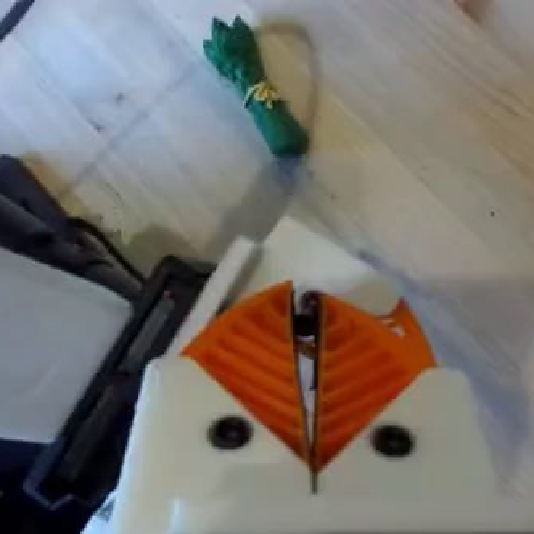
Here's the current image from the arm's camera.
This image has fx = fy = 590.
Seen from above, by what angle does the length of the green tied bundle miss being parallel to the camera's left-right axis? 62 degrees
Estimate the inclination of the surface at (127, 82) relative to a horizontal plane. 0 degrees
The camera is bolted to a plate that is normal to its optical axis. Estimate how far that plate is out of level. 15 degrees
